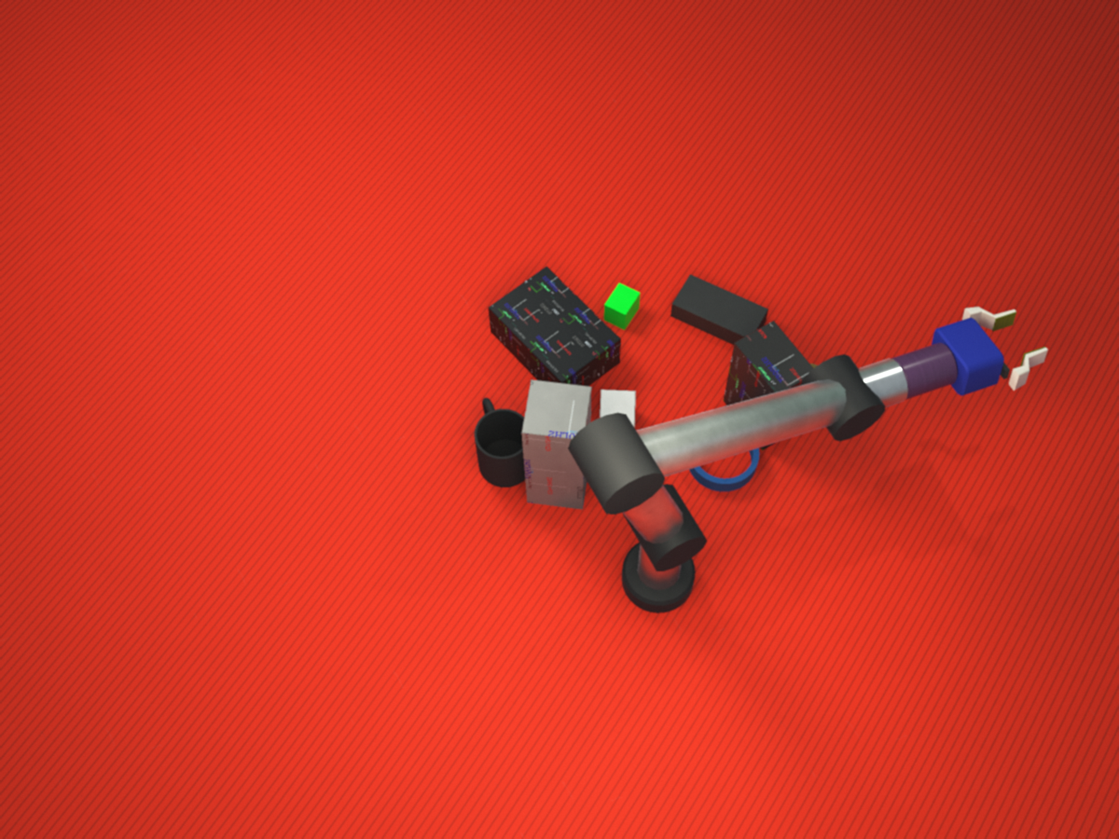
Measured in 3D, the distance from the block at (621, 306) to the mug at (500, 442) is 0.8 feet.
The camera is separated from the mug at (500, 442) by 5.9 feet.
The box at (717, 310) and pixel (582, 187) sit about 1.0 feet from each other.
The Euclidean distance from pixel (992, 284) to pixel (643, 590) measures 2.2 feet.
The block at (621, 306) appears at a camera distance of 6.1 feet.
